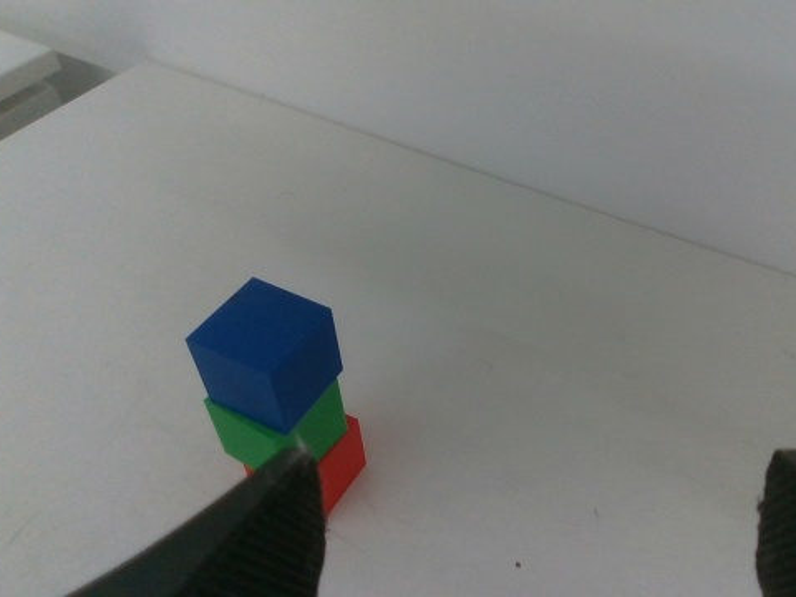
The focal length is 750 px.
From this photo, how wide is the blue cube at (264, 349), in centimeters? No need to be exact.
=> 7 cm
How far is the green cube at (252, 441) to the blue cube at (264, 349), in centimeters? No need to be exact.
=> 7 cm
